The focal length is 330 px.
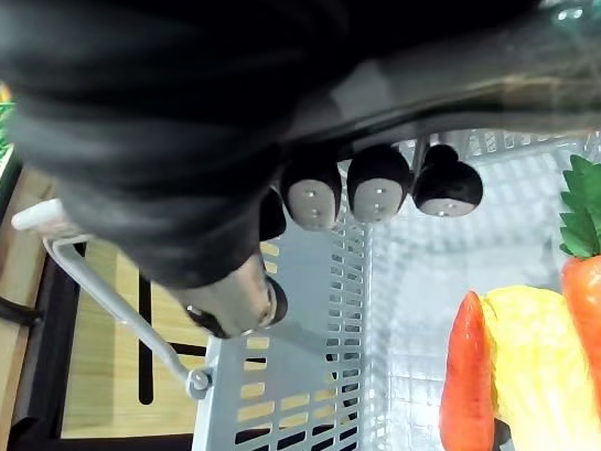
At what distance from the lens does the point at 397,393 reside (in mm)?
286

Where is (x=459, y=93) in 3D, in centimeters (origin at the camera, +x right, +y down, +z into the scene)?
(3.3, -2.8, 7.0)

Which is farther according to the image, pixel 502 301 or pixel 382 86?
pixel 502 301

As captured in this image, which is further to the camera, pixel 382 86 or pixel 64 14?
pixel 382 86

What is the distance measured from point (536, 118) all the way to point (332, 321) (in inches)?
9.24

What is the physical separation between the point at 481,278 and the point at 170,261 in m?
0.27

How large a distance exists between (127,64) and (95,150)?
15 millimetres

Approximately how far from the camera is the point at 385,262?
1.070 ft

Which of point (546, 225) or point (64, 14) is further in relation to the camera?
point (546, 225)

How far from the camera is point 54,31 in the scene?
0.134ft

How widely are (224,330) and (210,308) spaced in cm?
1.4

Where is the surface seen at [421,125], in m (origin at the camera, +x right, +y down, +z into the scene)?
(0.028, -0.024, 0.078)

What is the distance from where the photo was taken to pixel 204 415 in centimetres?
18.8

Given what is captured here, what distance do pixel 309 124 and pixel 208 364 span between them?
16.9cm

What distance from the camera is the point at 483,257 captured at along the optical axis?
0.28 m

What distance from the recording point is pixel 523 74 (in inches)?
2.56

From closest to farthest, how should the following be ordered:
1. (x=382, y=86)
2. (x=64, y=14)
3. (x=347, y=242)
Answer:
(x=64, y=14) < (x=382, y=86) < (x=347, y=242)

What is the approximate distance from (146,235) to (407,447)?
299 millimetres

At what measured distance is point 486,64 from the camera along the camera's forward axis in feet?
0.21

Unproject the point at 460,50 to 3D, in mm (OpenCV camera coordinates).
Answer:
(31, -34, 64)

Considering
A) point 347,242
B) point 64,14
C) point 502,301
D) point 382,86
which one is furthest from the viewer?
point 347,242

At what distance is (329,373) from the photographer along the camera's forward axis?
0.27 metres

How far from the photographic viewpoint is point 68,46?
1.65 inches
